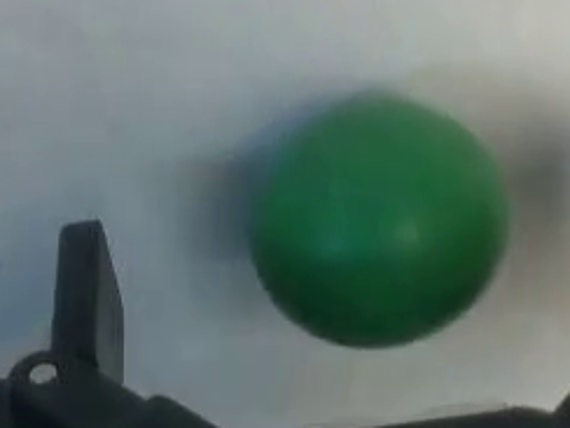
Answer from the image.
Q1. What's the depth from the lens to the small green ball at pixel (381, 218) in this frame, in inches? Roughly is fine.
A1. 9 inches

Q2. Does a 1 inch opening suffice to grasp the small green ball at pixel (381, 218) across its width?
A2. no

